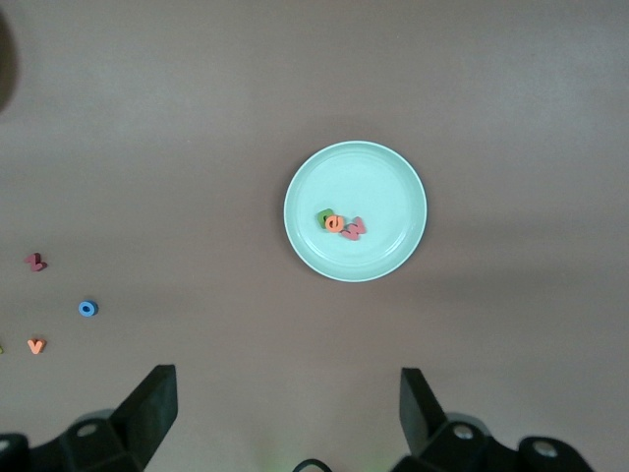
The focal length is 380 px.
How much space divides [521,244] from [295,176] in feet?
1.133

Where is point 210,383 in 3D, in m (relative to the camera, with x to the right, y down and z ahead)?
(-0.174, 0.239, 0.622)

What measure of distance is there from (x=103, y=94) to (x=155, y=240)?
213 millimetres

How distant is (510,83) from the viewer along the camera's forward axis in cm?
50.6

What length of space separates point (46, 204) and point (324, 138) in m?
0.421

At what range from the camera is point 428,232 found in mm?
555

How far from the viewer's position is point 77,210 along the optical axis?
55.9 cm

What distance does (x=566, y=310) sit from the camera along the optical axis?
0.579m

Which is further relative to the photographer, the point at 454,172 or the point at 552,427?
the point at 552,427

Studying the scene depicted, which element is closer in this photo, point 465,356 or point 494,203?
point 494,203

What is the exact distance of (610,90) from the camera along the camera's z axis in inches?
19.91

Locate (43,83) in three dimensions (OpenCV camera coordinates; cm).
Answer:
(-37.6, -21.2, 51.8)

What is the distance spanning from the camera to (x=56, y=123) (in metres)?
0.530

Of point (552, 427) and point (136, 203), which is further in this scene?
point (552, 427)

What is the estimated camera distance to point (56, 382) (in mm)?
628

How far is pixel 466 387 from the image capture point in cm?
61.4

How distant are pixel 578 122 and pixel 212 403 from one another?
0.697 m

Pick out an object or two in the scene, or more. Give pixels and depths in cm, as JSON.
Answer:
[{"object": "green plate", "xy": [363, 178], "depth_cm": 53.4}]
